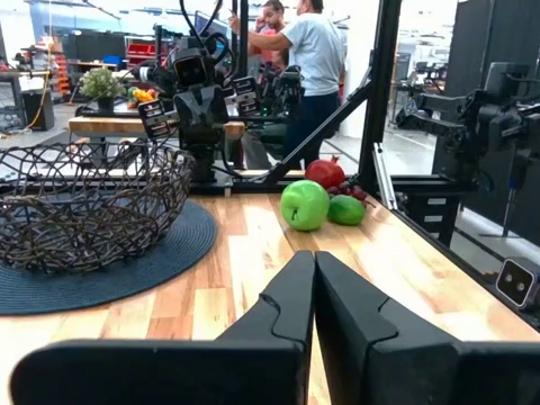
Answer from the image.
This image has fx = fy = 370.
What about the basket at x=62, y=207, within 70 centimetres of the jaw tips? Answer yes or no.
yes
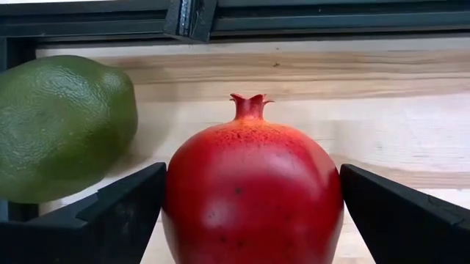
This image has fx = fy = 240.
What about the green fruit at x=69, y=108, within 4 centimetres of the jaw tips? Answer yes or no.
no
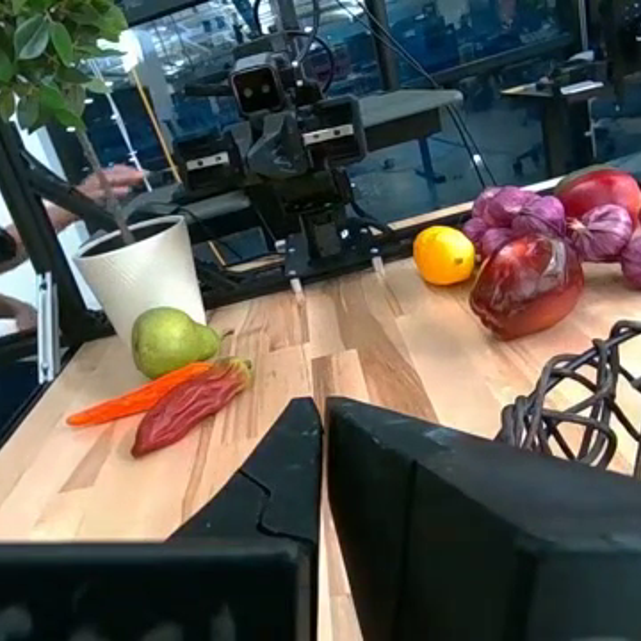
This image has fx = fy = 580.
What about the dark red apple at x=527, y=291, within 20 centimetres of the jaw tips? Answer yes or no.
no
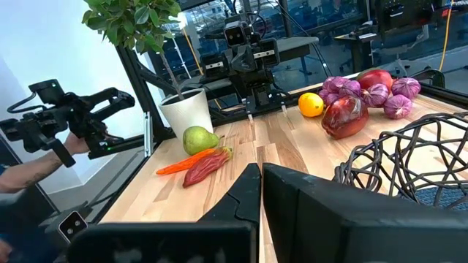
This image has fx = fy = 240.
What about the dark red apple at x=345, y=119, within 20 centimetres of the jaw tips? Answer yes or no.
no
